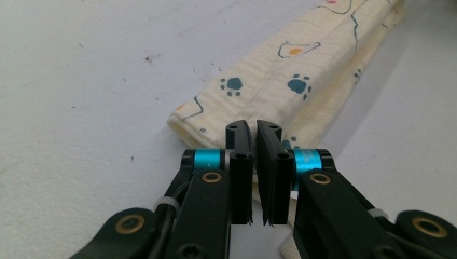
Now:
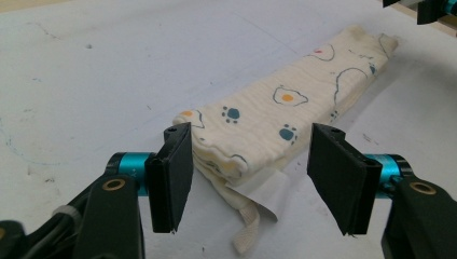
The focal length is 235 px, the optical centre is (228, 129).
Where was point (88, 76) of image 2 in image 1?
[15, 24]
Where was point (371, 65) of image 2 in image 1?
out of view
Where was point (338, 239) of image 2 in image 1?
hidden
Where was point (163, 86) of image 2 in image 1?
[97, 26]
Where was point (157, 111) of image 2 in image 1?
[90, 48]
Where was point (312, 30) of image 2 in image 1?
out of view
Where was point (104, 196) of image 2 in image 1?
on the gripper
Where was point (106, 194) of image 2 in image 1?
on the gripper
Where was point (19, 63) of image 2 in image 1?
out of view
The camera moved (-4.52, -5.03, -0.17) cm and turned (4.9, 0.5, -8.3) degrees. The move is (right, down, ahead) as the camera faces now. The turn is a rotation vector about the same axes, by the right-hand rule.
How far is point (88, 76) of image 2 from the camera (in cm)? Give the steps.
Match in image 1: (15, 24)
Lens distortion: small
Without the rotation = (15, 24) rotated by (-4.9, -0.5, 8.3) degrees = (35, 18)
Shift in y = 18 - 76 = -58 px
Pixels from centre = 18 - 129 = -111 px
Depth = (focal length * move down - pixels from centre * move ahead) / shift = (235 * (-5.03) - (-111) * (-0.17)) / (-58) = (-1182.05 - 18.87) / (-58) = -1200.92 / (-58) = 20.7 cm
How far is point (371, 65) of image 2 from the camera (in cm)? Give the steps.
Match in image 1: out of view, so can't triangulate
Estimated depth ≈ 25.6 cm
